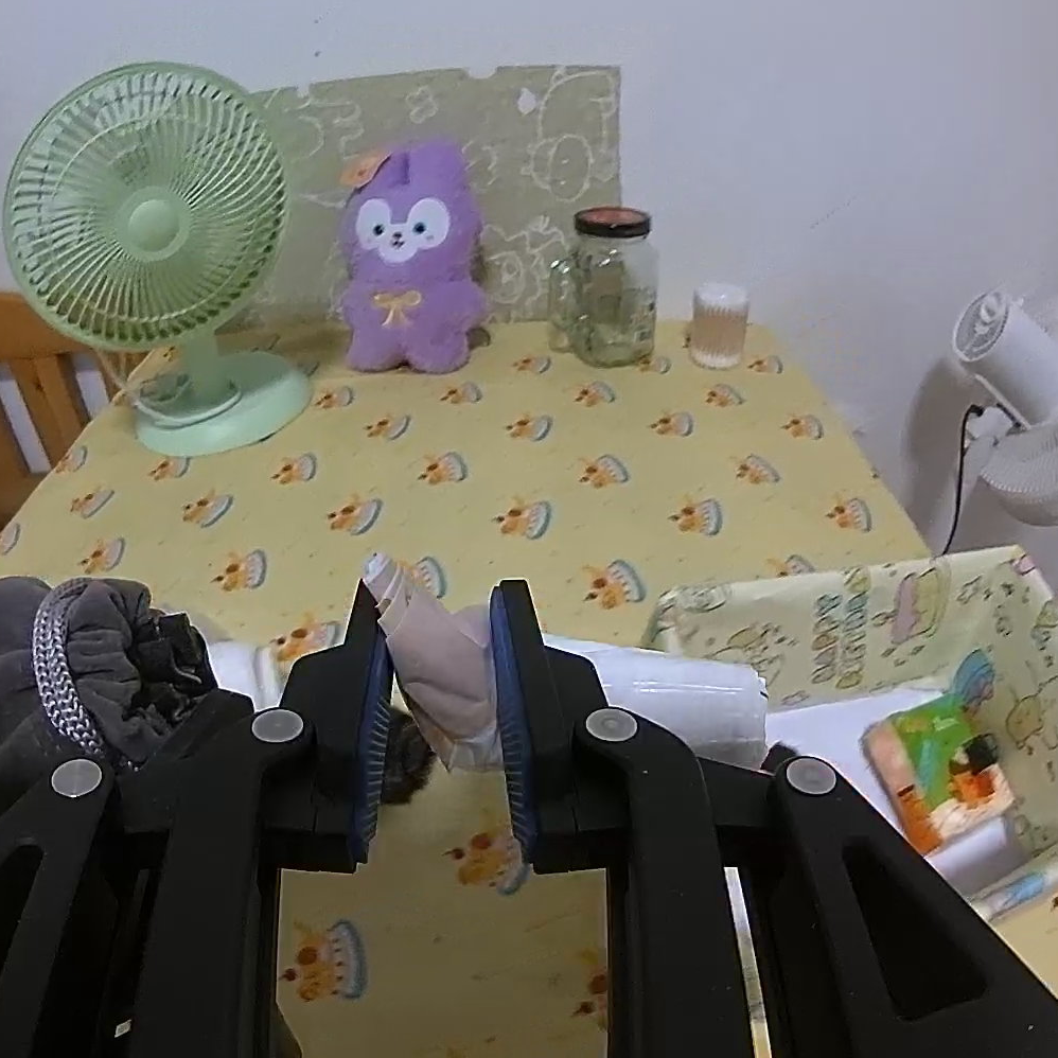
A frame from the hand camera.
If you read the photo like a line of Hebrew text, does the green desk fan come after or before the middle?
After
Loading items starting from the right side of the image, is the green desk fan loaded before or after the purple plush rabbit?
After
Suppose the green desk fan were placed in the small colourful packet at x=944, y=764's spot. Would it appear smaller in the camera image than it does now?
No
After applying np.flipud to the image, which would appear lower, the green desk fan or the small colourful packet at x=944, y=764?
The green desk fan
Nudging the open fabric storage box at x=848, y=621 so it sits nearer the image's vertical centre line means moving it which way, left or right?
Left
